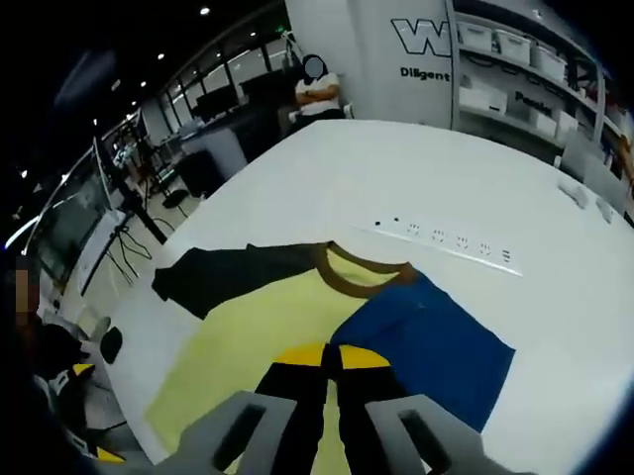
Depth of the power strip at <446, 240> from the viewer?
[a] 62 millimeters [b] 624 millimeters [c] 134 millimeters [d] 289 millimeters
[d] 289 millimeters

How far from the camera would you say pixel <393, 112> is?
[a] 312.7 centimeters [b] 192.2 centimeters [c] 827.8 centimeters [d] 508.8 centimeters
[b] 192.2 centimeters

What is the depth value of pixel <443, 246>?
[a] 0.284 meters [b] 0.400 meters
[a] 0.284 meters

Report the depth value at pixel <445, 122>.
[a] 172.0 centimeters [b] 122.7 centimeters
[a] 172.0 centimeters

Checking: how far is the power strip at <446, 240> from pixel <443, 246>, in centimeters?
1.4 centimeters

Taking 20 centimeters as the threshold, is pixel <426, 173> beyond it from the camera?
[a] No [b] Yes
[b] Yes

